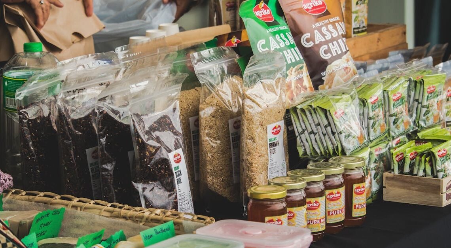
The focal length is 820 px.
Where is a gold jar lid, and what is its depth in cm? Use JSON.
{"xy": [288, 182], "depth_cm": 125.2}
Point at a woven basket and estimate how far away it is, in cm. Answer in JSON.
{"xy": [109, 209], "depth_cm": 127.2}
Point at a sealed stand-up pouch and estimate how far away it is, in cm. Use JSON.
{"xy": [219, 125], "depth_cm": 143.9}
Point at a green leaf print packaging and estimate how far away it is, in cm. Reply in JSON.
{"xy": [379, 166], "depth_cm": 151.9}
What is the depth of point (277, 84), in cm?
143.1
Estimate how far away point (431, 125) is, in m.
1.66
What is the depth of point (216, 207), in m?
1.46
